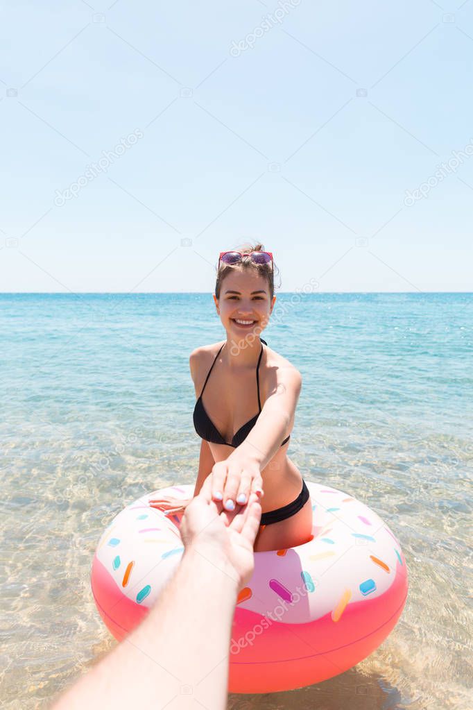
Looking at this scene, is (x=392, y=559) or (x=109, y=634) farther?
(x=109, y=634)

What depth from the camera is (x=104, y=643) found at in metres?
3.26

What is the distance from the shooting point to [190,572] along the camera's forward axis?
1.29 meters

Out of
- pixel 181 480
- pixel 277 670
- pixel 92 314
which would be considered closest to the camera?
pixel 277 670

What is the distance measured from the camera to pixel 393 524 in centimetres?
460

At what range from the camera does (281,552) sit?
8.49 ft

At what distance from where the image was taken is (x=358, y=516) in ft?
10.1

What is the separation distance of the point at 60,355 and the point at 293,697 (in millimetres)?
13937

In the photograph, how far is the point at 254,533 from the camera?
1655 millimetres

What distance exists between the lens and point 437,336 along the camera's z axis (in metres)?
20.7

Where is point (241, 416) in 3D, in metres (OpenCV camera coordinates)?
(0.03, 0.37, 3.07)

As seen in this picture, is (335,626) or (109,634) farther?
(109,634)

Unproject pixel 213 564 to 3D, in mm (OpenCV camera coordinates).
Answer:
(-62, 556, 1352)

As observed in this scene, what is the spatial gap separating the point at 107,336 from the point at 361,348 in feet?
35.0

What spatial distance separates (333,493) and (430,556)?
1.30m

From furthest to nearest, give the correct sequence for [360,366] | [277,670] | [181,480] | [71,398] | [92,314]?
[92,314] > [360,366] > [71,398] > [181,480] > [277,670]

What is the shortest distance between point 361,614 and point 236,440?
111 centimetres

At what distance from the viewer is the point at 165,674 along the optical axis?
1011mm

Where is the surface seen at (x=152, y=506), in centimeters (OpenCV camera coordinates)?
(-54, 98, 328)

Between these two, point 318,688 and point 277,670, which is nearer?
point 277,670

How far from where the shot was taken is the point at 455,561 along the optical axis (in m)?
4.04

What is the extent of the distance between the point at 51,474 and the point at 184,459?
4.92 feet

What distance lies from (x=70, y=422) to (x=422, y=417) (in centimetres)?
540
